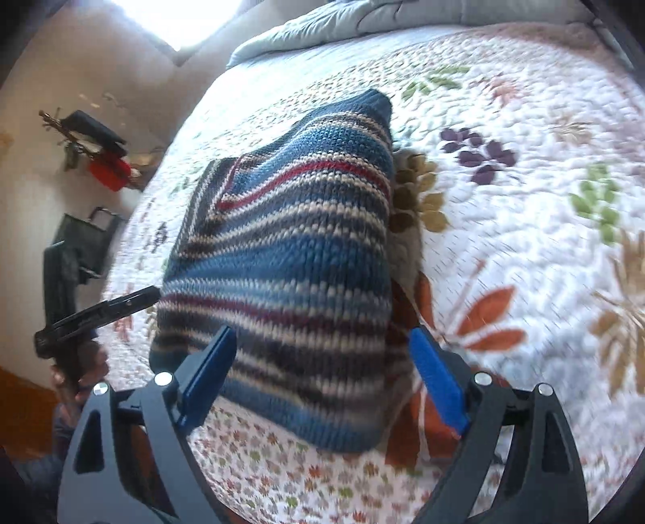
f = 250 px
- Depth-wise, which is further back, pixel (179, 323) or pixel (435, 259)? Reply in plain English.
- In this photo, of pixel (179, 323) and pixel (435, 259), the more distant one is pixel (179, 323).
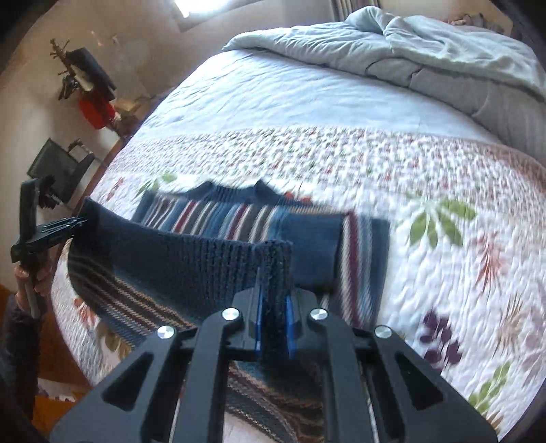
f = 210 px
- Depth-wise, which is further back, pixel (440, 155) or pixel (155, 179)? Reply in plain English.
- In this photo, of pixel (440, 155) and pixel (155, 179), the more distant one is pixel (155, 179).
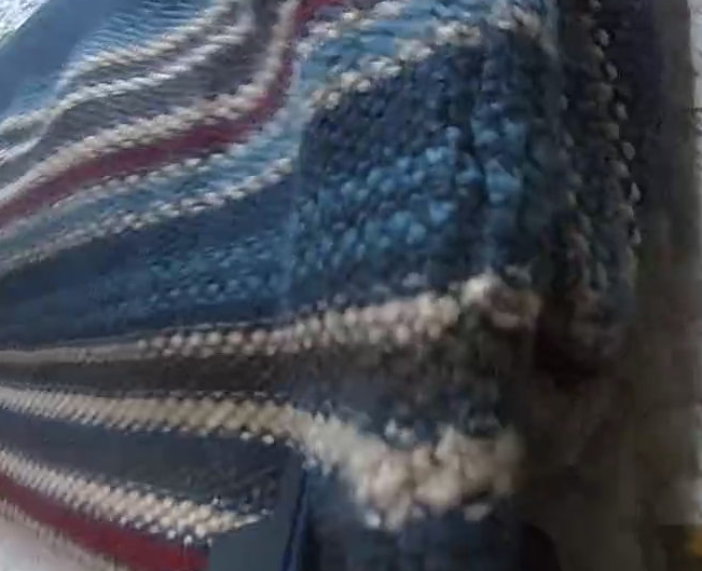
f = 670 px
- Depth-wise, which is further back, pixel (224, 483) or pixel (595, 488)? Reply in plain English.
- In this photo, of pixel (224, 483) and pixel (595, 488), the more distant one is pixel (224, 483).
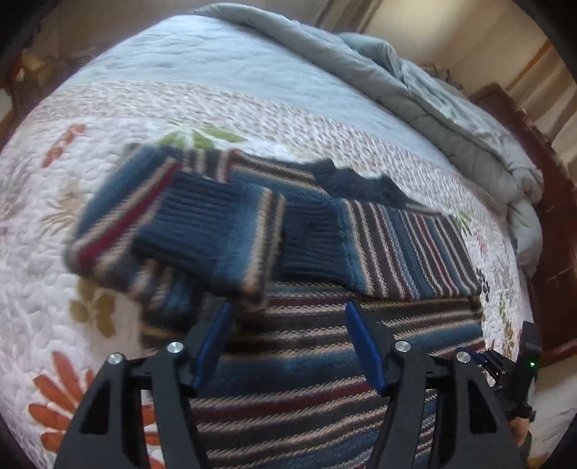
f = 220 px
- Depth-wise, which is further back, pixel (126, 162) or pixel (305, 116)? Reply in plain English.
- In this photo, of pixel (126, 162) and pixel (305, 116), the more distant one is pixel (305, 116).
